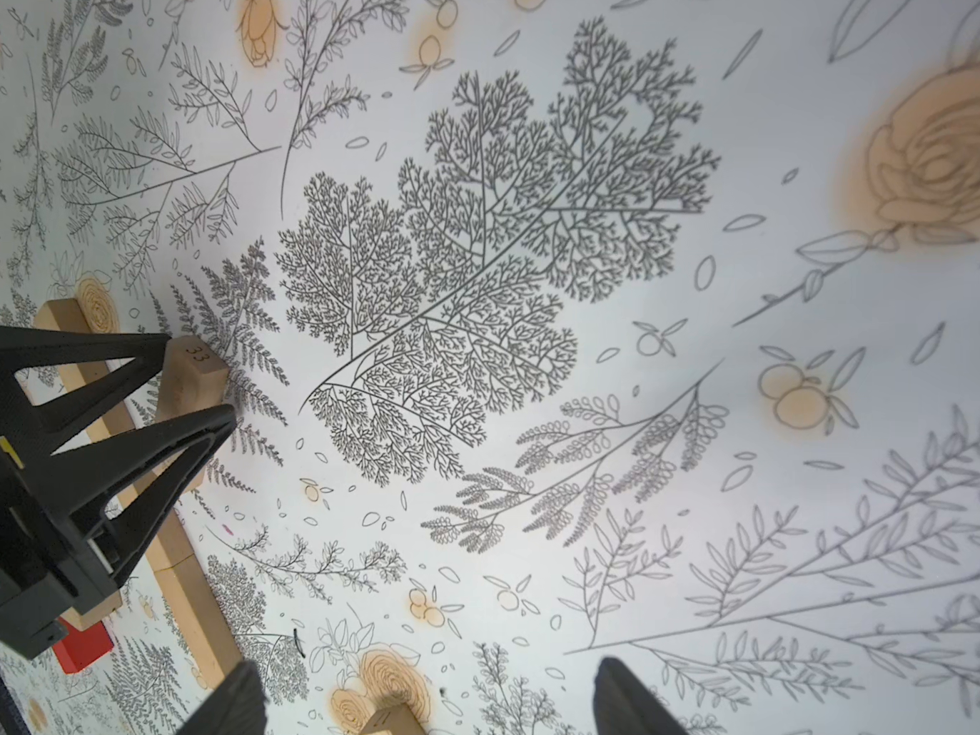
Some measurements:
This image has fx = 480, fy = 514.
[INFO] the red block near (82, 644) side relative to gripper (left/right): Left.
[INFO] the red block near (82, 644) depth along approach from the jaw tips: 19.5 centimetres.
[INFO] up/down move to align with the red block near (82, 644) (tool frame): Down 23.2 centimetres.
